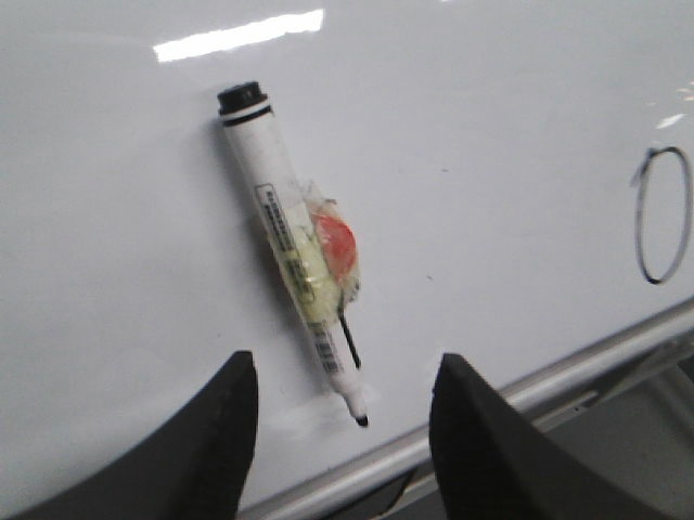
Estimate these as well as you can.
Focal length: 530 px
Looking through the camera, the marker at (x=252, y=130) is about 16.0 cm away.
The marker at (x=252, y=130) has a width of 1.5 cm.
